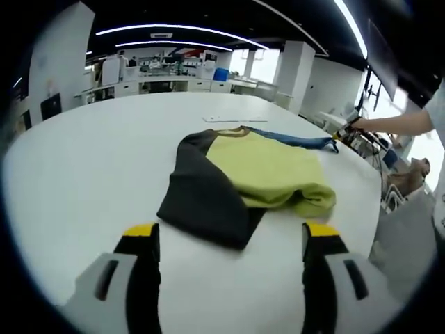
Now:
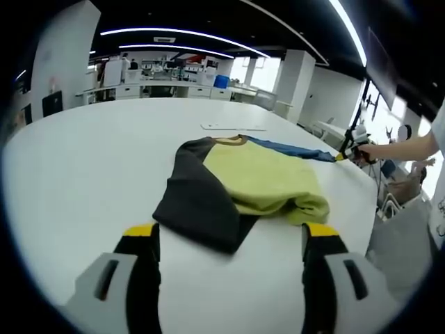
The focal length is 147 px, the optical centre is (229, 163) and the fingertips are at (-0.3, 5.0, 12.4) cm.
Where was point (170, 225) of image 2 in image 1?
[174, 222]
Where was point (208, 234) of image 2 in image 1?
[215, 230]
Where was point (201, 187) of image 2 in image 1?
[206, 181]
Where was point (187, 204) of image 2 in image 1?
[192, 200]
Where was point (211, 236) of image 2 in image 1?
[218, 232]
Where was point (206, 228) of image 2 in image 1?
[212, 224]
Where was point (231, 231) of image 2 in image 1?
[239, 225]
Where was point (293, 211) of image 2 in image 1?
[301, 202]
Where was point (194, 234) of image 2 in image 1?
[199, 231]
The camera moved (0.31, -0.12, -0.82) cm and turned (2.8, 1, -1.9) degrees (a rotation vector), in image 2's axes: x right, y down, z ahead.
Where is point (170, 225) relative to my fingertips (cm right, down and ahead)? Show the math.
Same point in image 1: (174, 222)
Lens distortion: too large to triangulate
Estimated depth: about 17.0 cm
Right of the camera: about -7.8 cm
Down from the camera: about 8.2 cm
From the fingertips = (right, down, depth) - fingertips = (-7.8, 8.2, 17.0) - (-0.3, 5.0, 12.4) = (-7.5, 3.2, 4.6) cm
Is that point where the fingertips would close? no
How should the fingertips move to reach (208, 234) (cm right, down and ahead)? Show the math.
Same point in image 1: (215, 230)
Lens distortion: small
Without the rotation = (215, 230) rotated by (-2.8, -1, 1.9) degrees = (210, 238)
Shift in y = 238 - 234 = 4 px, too small to triangulate
Estimated depth: about 16.2 cm
Right of the camera: about -2.6 cm
Down from the camera: about 8.7 cm
From the fingertips = (right, down, depth) - fingertips = (-2.6, 8.7, 16.2) - (-0.3, 5.0, 12.4) = (-2.3, 3.7, 3.8) cm
Is that point where the fingertips would close? no
